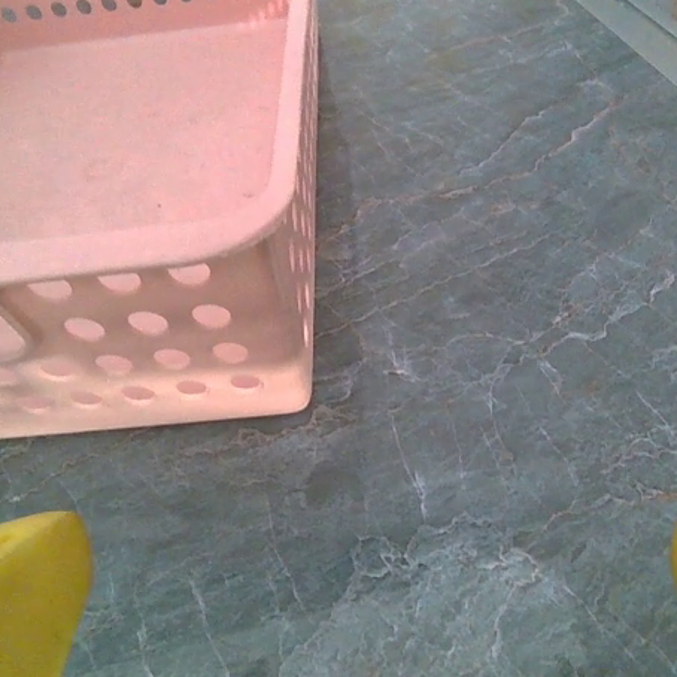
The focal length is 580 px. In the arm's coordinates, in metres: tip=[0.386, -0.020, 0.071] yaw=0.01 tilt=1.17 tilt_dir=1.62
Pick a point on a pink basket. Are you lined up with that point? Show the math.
Pink basket: pixel (117, 245)
Going straight down, the gripper lands at: (399, 623)
Gap right in the picture ≈ -0.045 m
Gap up in the picture ≈ 0.043 m
Picture right, in the arm's axes = (cos(yaw), sin(yaw)) = (cos(0.01), sin(0.01)) = (1.000, 0.010)
Picture up, in the arm's axes = (-sin(yaw), cos(yaw)) = (-0.010, 1.000)
Move = gap right × picture right + gap up × picture up = -0.045 × (1.000, 0.010) + 0.043 × (-0.010, 1.000) = (-0.045, 0.043) m
New position = tip + move = (0.386, -0.020) + (-0.045, 0.043) = (0.341, 0.023) m
Length of the move = √((-0.045)² + 0.043²) = 0.062 m
Lined up (within 0.02 m)? 0.062 ≥ 0.02, so no
